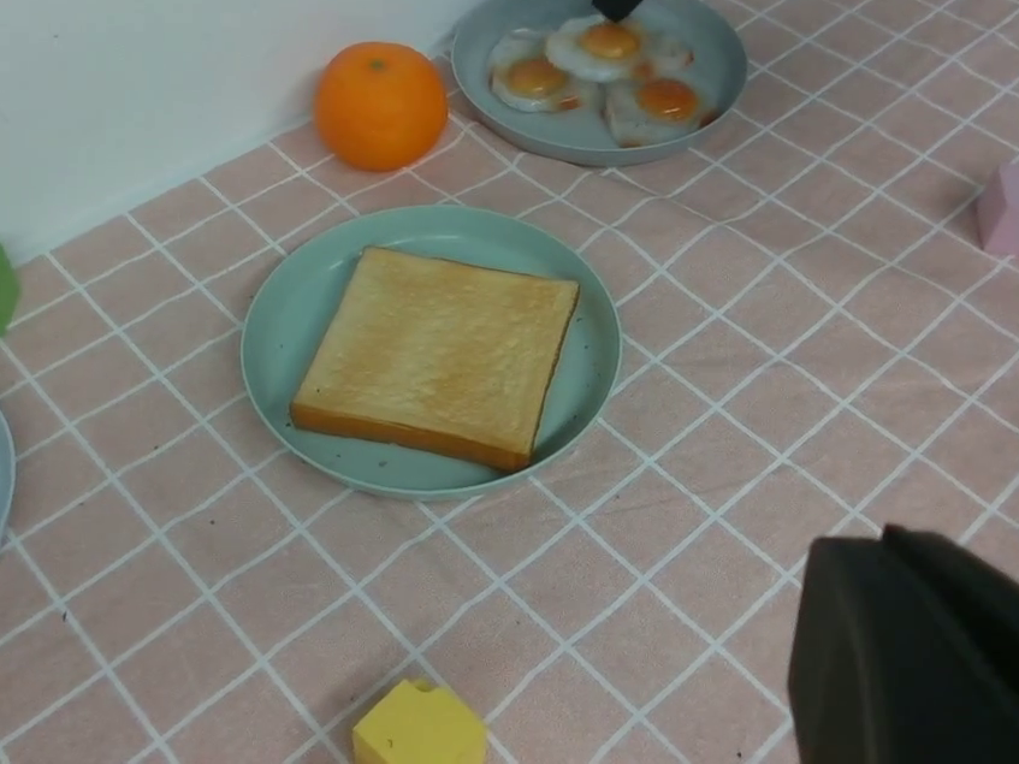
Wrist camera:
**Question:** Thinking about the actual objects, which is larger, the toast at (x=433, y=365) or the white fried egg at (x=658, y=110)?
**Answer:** the toast

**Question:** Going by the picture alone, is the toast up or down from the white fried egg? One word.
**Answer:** down

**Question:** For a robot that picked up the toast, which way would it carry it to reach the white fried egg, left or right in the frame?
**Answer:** right

